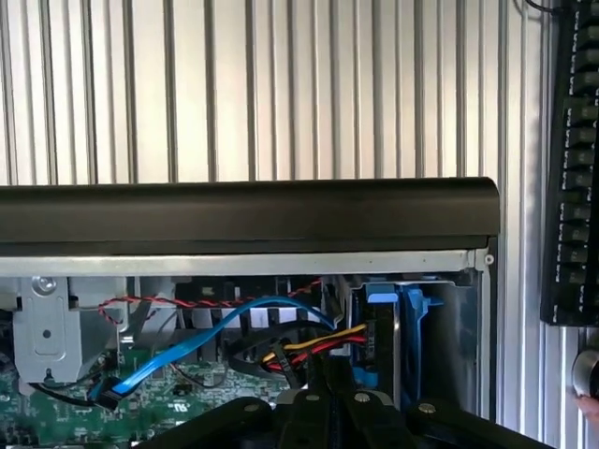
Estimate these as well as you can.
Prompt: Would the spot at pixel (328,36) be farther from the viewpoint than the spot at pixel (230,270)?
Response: yes

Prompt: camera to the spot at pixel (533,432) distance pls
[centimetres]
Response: 36.8

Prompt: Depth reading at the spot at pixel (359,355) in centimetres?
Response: 21.0

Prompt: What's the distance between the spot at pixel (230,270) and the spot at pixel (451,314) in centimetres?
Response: 14.5

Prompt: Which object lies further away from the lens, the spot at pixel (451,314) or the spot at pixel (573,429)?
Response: spot at pixel (573,429)

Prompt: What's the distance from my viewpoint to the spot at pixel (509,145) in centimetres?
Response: 35.3

